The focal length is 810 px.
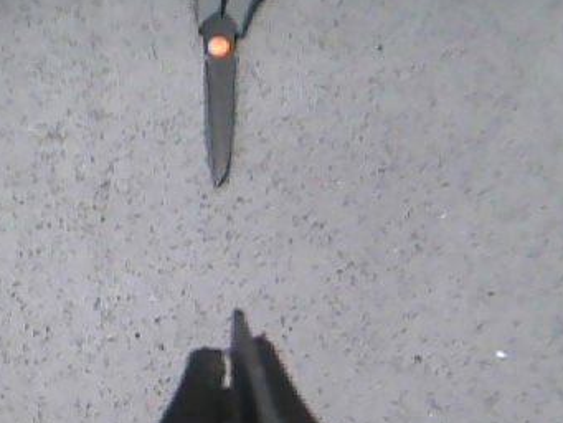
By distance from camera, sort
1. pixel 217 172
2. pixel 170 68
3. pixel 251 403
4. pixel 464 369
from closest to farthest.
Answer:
pixel 251 403
pixel 464 369
pixel 217 172
pixel 170 68

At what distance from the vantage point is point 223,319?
0.31 meters

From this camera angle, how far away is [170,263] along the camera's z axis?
31.7cm

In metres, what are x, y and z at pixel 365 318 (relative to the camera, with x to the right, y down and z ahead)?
(0.032, 0.040, 0.314)

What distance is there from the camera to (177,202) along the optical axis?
0.34m

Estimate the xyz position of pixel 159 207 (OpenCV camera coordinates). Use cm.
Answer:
(-5.0, -0.2, 33.2)

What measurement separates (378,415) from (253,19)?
8.37 inches

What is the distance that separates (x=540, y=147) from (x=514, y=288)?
0.269 feet

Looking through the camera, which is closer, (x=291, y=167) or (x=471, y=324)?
(x=471, y=324)

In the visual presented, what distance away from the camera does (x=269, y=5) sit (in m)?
0.42

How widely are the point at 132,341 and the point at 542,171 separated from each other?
198 millimetres

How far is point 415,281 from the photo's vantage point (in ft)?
1.08

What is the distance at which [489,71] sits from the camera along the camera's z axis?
40.9 cm

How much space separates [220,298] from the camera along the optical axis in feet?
1.02

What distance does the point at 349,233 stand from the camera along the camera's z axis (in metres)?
0.34

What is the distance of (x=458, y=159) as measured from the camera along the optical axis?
370 mm

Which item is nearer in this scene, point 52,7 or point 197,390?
point 197,390

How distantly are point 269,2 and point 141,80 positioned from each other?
0.09 m

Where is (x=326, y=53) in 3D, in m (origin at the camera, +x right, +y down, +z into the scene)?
(0.022, -0.078, 0.403)

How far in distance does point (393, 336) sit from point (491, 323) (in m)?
0.04

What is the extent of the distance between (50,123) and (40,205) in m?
0.05

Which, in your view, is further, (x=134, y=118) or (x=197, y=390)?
(x=134, y=118)

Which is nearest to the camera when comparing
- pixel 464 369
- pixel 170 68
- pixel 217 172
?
pixel 464 369
